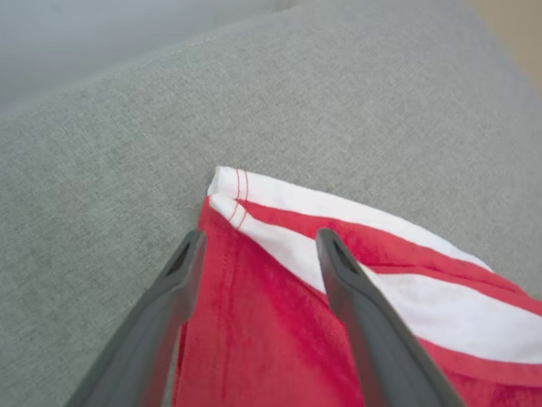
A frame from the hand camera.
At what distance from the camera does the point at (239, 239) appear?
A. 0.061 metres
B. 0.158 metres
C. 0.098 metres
B
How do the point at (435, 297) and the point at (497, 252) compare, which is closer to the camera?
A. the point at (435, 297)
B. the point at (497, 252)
A
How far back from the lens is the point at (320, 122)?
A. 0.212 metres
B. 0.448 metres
A
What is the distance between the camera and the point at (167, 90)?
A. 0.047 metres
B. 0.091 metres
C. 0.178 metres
C
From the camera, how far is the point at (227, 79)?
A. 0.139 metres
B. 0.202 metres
B
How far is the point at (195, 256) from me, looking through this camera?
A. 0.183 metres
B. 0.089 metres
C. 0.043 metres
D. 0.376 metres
B
